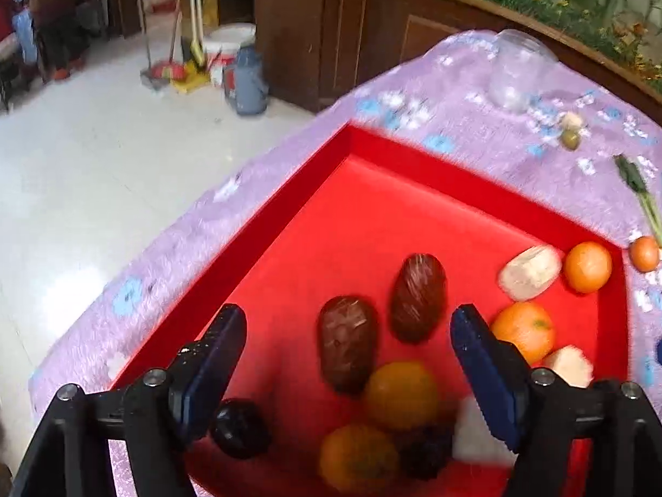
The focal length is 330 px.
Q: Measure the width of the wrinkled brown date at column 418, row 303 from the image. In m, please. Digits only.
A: 0.028
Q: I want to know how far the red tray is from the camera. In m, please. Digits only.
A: 0.234
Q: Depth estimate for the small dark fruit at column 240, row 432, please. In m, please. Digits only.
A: 0.112
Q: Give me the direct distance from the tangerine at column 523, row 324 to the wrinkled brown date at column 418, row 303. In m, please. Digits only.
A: 0.059
